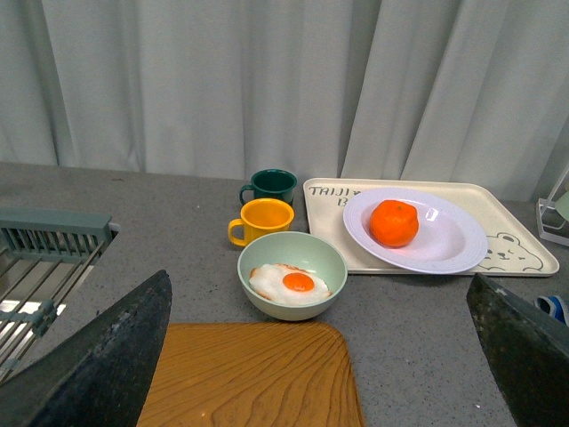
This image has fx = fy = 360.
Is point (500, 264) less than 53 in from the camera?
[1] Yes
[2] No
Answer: 1
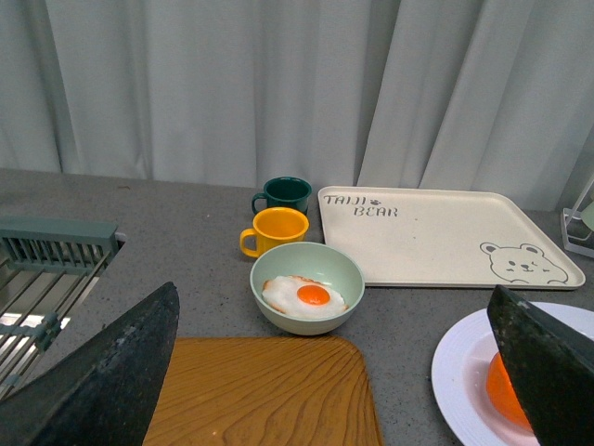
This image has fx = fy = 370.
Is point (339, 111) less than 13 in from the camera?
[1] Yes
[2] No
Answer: 2
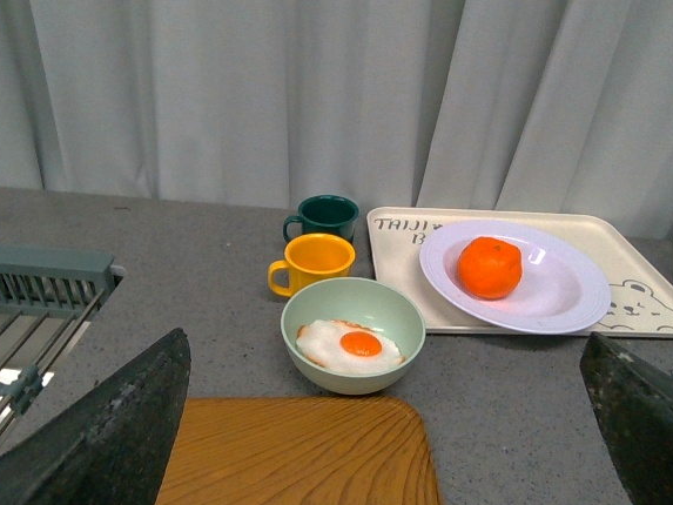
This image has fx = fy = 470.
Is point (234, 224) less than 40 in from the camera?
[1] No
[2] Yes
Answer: 2
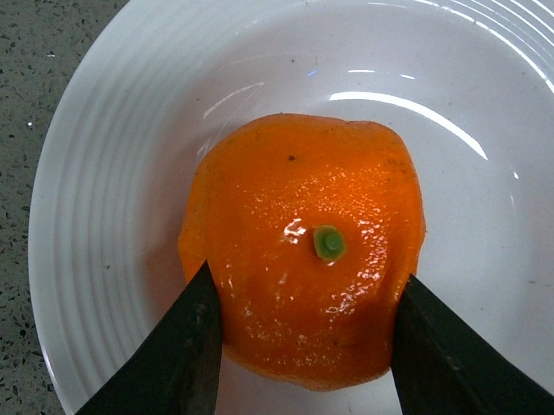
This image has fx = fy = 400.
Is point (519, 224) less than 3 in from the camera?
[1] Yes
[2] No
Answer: 2
